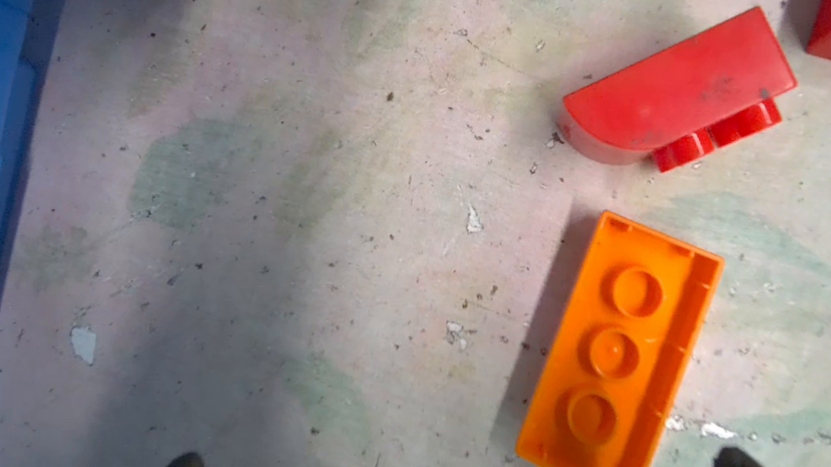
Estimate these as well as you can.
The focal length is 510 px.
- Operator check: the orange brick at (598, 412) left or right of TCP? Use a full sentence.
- In this image, the orange brick at (598, 412) sits on the gripper's right.
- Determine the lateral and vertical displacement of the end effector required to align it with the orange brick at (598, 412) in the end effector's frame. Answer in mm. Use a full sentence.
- To line the gripper up with the orange brick at (598, 412) in its own frame, it should move 36 mm right and 25 mm down.
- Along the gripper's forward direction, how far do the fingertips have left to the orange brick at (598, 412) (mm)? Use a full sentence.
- Only counting the approach direction, the orange brick at (598, 412) is forward of the fingertip plane by 29 mm.
